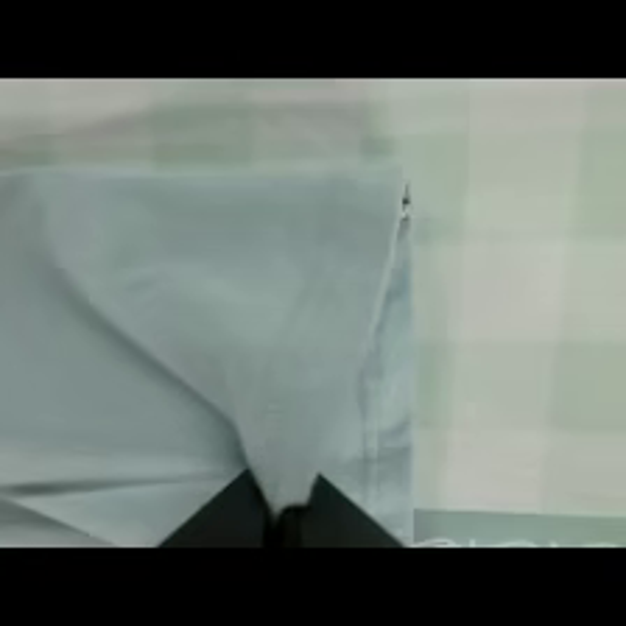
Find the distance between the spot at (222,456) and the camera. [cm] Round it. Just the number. 30
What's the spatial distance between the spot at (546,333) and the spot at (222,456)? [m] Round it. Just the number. 0.15
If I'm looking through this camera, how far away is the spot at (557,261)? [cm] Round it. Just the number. 26
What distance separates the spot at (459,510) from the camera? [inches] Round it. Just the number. 12
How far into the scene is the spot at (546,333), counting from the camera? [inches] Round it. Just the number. 11
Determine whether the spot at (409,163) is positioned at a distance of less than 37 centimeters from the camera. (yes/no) Yes
